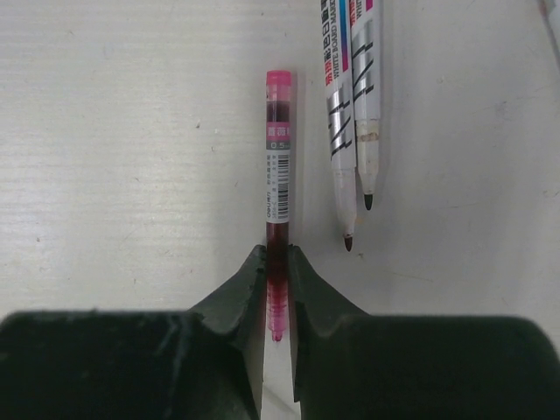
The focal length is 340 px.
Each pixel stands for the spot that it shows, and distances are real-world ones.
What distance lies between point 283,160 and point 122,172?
0.070 metres

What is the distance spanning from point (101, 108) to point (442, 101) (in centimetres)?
13.8

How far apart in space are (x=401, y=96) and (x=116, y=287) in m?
0.152

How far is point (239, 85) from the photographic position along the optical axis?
5.32 inches

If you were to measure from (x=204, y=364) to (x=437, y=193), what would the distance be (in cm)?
13.0

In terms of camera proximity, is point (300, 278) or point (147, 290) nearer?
point (300, 278)

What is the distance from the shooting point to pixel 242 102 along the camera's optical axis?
137mm

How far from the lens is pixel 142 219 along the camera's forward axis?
0.496ft

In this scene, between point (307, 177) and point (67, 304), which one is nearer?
point (307, 177)

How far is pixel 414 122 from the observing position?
0.446ft

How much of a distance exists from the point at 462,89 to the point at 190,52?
108 mm

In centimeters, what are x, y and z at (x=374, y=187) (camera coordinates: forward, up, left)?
(14.3, 1.0, -3.9)

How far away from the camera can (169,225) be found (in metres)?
0.151

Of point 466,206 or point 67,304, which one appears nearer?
point 466,206

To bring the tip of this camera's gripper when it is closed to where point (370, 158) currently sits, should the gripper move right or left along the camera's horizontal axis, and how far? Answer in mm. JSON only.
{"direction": "right", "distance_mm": 37}

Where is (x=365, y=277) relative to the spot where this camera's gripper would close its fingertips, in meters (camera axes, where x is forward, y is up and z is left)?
(0.004, -0.012, -0.039)

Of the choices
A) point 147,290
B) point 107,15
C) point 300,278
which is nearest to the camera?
point 300,278

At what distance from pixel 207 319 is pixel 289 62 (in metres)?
0.103

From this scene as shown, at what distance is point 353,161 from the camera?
0.443 ft

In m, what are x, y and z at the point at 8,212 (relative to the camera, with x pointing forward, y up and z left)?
(0.153, 0.000, 0.124)

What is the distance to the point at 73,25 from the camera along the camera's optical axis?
0.132 metres

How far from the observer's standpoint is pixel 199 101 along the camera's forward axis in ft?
0.450

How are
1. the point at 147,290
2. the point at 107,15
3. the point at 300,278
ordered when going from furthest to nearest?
1. the point at 147,290
2. the point at 107,15
3. the point at 300,278

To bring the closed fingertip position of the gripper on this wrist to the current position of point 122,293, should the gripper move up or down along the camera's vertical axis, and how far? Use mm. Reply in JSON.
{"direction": "down", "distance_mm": 21}

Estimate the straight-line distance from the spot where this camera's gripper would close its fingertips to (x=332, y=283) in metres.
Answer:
0.029

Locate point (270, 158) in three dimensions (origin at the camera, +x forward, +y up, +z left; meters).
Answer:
(0.135, 0.021, 0.004)

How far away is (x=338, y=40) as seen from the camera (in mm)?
123
